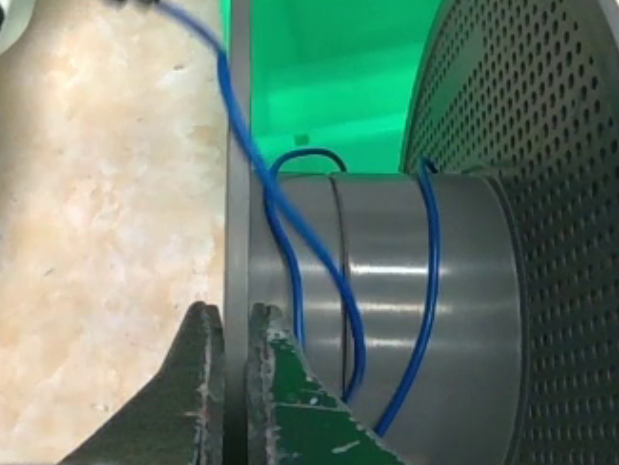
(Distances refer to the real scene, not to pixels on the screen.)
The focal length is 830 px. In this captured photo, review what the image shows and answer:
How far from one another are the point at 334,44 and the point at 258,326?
1.272 ft

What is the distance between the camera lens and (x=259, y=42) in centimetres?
48.9

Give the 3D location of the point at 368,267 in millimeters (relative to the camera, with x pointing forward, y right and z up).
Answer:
(192, 13, -8)

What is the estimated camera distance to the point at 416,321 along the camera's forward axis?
19.1 cm

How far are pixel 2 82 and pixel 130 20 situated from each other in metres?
0.098

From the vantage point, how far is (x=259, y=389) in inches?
4.12

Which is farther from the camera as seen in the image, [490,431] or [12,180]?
[12,180]

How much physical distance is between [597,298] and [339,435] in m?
0.091

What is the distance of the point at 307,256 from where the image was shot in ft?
0.628

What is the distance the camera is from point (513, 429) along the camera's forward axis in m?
0.191

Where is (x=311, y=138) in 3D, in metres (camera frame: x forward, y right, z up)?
(0.402, 0.000, 0.046)

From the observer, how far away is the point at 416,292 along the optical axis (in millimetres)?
192

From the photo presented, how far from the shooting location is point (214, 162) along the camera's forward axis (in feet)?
1.630

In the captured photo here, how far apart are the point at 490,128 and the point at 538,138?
25mm

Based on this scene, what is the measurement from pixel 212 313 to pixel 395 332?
6.0 centimetres

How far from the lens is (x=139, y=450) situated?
0.276 feet

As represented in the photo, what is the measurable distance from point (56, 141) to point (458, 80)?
353mm

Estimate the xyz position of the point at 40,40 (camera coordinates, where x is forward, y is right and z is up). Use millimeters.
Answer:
(562, -189, 134)

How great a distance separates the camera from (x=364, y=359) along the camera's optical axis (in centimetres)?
18.6
